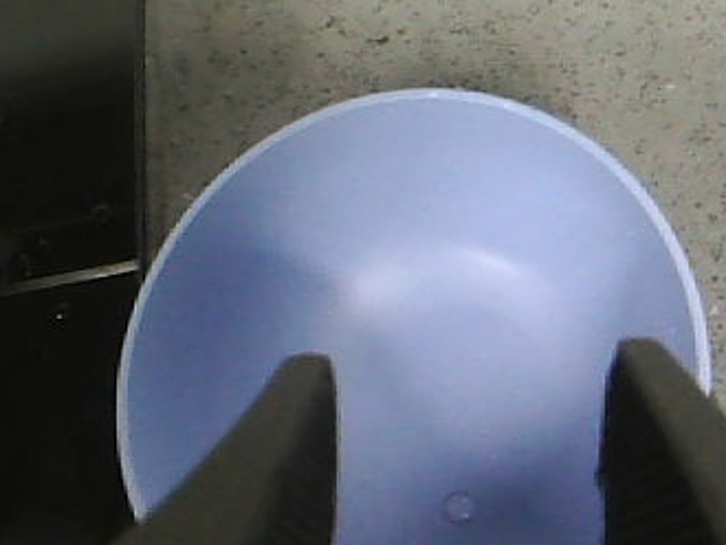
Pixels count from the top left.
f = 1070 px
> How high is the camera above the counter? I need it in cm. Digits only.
33.4
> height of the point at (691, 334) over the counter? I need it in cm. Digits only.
6.9
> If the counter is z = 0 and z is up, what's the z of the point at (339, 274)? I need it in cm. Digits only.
2.3
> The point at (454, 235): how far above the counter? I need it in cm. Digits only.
1.7
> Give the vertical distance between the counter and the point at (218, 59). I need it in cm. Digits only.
0.0
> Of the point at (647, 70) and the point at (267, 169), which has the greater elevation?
point at (267, 169)
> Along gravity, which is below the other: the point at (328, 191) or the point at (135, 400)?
point at (328, 191)
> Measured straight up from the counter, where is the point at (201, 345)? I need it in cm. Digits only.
5.0
